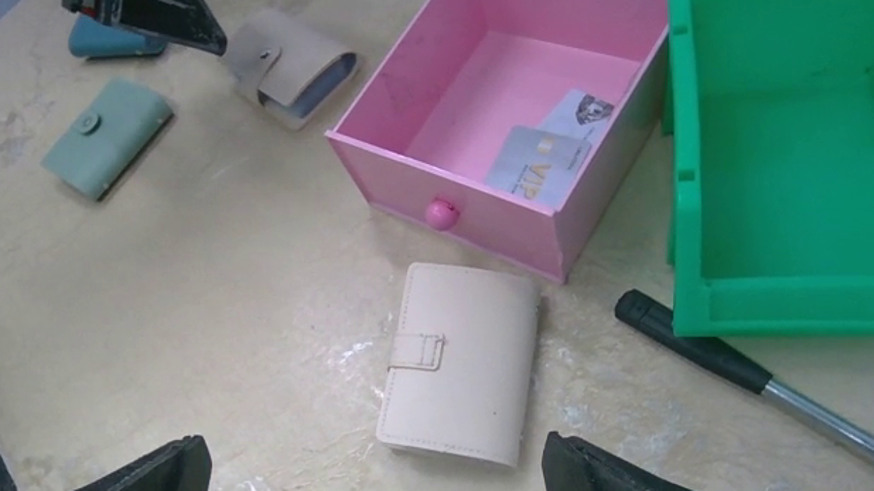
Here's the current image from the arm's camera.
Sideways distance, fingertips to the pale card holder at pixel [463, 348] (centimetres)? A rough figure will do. Right: 5 cm.
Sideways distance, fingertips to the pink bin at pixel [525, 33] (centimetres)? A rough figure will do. Right: 11 cm.
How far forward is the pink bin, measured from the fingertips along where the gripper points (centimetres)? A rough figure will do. 37 cm.
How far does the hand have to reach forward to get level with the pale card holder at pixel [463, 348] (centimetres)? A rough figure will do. 15 cm.
